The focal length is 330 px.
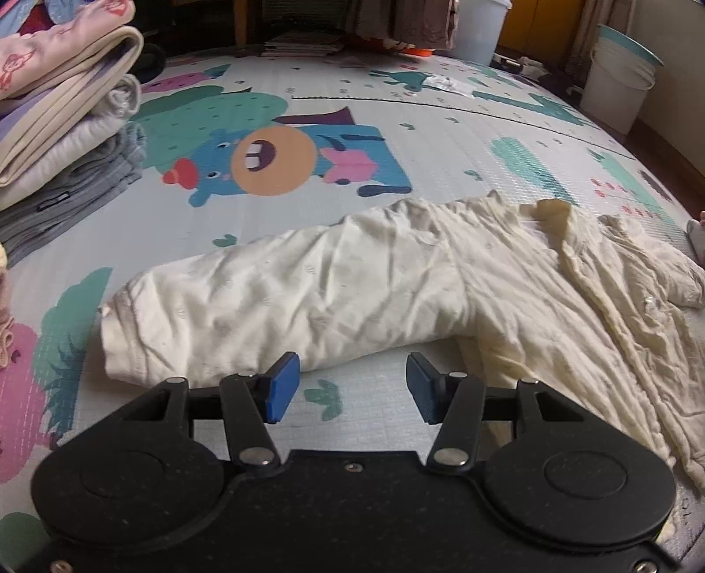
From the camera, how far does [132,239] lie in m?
0.260

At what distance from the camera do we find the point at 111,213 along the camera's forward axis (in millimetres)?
281

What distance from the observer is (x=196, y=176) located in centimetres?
32.8

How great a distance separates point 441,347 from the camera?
0.731 ft

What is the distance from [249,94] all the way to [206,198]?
1.099ft

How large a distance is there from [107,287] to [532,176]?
0.541m

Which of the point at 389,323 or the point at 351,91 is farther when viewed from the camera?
the point at 351,91

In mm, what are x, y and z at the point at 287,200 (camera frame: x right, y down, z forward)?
(-65, -82, 311)

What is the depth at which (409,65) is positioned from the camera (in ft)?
2.617

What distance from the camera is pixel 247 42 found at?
2.485 feet

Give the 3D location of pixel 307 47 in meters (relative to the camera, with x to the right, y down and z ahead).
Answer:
(-0.132, -0.677, 0.754)

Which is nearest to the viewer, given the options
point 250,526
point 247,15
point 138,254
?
point 250,526

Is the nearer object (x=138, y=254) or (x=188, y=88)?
(x=138, y=254)

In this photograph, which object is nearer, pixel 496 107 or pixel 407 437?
pixel 407 437

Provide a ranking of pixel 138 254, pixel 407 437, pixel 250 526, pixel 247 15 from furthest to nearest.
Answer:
pixel 247 15
pixel 138 254
pixel 407 437
pixel 250 526

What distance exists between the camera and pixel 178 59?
0.764m

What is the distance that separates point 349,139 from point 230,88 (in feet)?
1.110

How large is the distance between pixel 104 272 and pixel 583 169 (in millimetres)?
745

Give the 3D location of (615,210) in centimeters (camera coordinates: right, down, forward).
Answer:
(43.9, -12.2, 40.9)

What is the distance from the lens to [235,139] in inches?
15.40

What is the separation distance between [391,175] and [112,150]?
12.11 inches

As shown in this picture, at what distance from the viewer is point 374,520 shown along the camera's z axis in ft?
0.147

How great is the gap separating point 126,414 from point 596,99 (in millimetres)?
1676
